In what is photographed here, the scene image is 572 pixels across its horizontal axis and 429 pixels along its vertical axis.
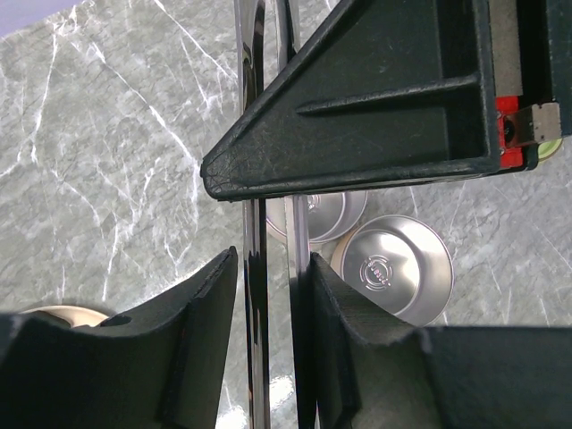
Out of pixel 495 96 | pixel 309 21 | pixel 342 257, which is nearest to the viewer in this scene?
pixel 495 96

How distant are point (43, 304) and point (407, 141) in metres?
0.410

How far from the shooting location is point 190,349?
0.080 meters

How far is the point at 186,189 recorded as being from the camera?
40.2cm

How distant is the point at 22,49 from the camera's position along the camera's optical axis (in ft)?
1.359

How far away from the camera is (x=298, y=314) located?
0.395 ft

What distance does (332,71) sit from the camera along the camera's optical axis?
0.326 feet

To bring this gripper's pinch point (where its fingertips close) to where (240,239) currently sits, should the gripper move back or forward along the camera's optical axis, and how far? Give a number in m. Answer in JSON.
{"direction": "forward", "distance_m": 0.248}

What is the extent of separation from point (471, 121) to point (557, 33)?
3.1 centimetres

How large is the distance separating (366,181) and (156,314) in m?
0.063

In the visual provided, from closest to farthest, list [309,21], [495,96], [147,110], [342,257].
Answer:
[495,96]
[342,257]
[147,110]
[309,21]

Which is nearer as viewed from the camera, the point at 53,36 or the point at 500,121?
the point at 500,121

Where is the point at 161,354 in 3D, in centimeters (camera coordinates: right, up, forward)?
(-2.2, -2.5, 6.2)

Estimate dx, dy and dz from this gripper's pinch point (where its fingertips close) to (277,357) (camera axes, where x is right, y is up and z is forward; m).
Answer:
(-0.002, -0.134, 0.228)

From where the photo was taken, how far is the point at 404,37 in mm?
96

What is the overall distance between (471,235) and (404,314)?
0.133m

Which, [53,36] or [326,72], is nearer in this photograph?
[326,72]

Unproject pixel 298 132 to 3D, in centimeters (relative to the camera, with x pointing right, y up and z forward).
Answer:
(0.4, 2.4, 10.1)

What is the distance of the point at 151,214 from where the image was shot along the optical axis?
0.393m

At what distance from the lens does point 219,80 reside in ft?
1.413

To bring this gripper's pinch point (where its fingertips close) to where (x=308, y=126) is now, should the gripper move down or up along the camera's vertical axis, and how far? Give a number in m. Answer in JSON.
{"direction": "up", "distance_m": 0.044}

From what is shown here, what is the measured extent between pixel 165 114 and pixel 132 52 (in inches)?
3.68

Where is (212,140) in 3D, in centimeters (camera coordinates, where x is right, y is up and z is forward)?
(-8.6, 9.0, 41.6)

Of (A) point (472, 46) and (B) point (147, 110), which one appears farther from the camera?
(B) point (147, 110)

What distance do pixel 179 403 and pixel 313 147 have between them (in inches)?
2.82

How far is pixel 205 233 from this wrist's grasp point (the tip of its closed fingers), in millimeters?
259

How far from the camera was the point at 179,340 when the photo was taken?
7.2cm
